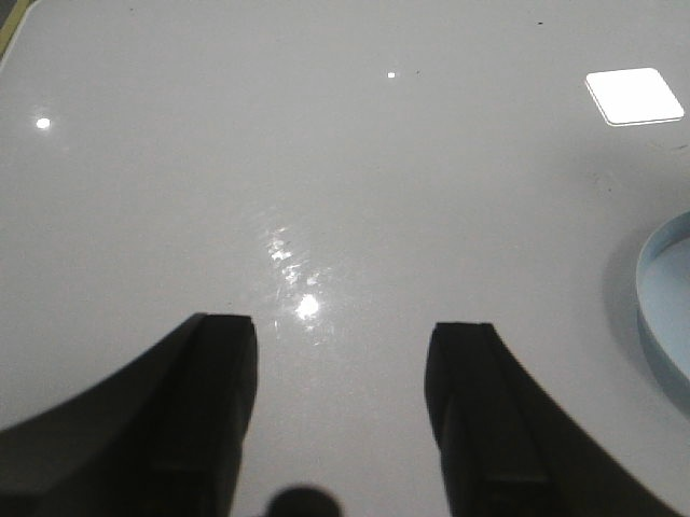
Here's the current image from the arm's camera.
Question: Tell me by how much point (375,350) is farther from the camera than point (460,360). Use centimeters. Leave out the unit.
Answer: 27.8

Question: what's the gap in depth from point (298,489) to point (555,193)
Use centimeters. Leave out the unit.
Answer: 13.0

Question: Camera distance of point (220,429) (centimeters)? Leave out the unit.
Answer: 8.2

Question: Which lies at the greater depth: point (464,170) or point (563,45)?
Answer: point (563,45)

